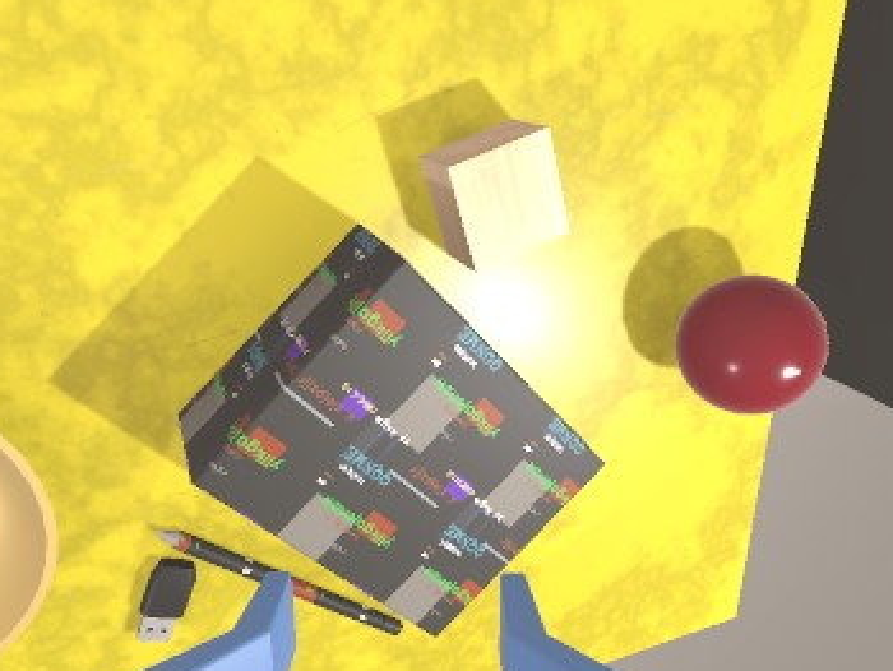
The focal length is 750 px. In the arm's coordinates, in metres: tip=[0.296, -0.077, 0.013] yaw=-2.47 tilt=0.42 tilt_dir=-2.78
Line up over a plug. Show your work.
Plug: pixel (164, 598)
Going straight down, the gripper lands at: (286, 391)
Gap right in the picture ≈ -0.046 m
Gap up in the picture ≈ -0.095 m
Picture right, in the arm's axes = (cos(yaw), sin(yaw)) = (cos(-2.47), sin(-2.47)) = (-0.783, -0.622)
Picture up, in the arm's axes = (-sin(yaw), cos(yaw)) = (0.622, -0.783)
Move = gap right × picture right + gap up × picture up = -0.046 × (-0.783, -0.622) + (-0.095) × (0.622, -0.783) = (-0.023, 0.103) m
Target = tip + move = (0.296, -0.077) + (-0.023, 0.103) = (0.273, 0.026) m
Length of the move = √((-0.023)² + 0.103²) = 0.106 m
Already lined up (within 0.02 m)? 0.106 ≥ 0.02, so no
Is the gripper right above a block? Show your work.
Block: pixel (496, 192)
Going straight down, the gripper lands at: (286, 391)
Gap right in the picture ≈ 0.077 m
Gap up in the picture ≈ 0.046 m
Picture right, in the arm's axes = (cos(yaw), sin(yaw)) = (cos(-2.47), sin(-2.47)) = (-0.783, -0.622)
Picture up, in the arm's axes = (-sin(yaw), cos(yaw)) = (0.622, -0.783)
Move = gap right × picture right + gap up × picture up = 0.077 × (-0.783, -0.622) + 0.046 × (0.622, -0.783) = (-0.032, -0.084) m
Target = tip + move = (0.296, -0.077) + (-0.032, -0.084) = (0.264, -0.161) m
Length of the move = √((-0.032)² + (-0.084)²) = 0.090 m
Lined up (within 0.02 m)? 0.090 ≥ 0.02, so no
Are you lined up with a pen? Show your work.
Pen: pixel (302, 588)
Going straight down, the gripper lands at: (286, 391)
Gap right in the picture ≈ 0.005 m
Gap up in the picture ≈ -0.108 m
Picture right, in the arm's axes = (cos(yaw), sin(yaw)) = (cos(-2.47), sin(-2.47)) = (-0.783, -0.622)
Picture up, in the arm's axes = (-sin(yaw), cos(yaw)) = (0.622, -0.783)
Move = gap right × picture right + gap up × picture up = 0.005 × (-0.783, -0.622) + (-0.108) × (0.622, -0.783) = (-0.071, 0.081) m
Target = tip + move = (0.296, -0.077) + (-0.071, 0.081) = (0.225, 0.004) m
Length of the move = √((-0.071)² + 0.081²) = 0.108 m
Lined up (within 0.02 m)? 0.108 ≥ 0.02, so no
